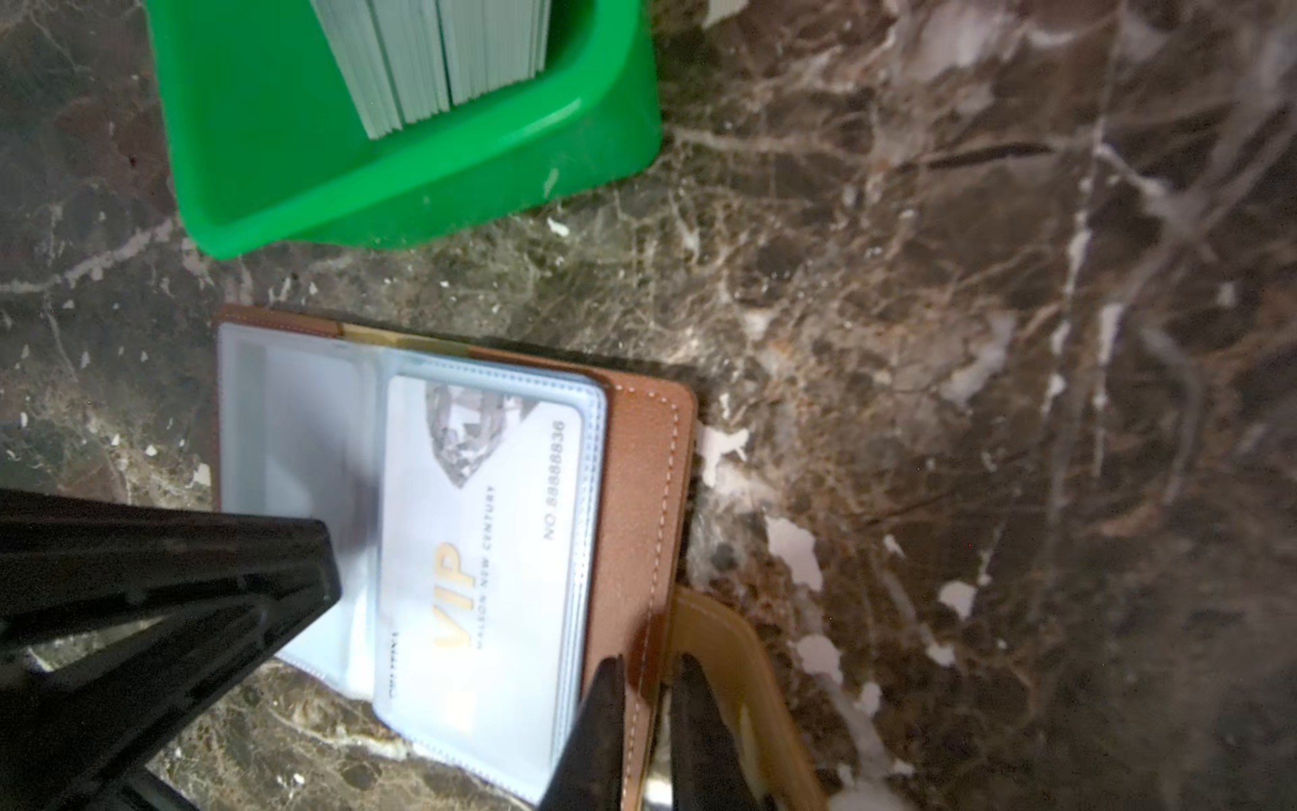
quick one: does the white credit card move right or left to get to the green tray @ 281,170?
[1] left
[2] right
1
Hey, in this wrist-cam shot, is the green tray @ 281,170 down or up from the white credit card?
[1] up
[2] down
1
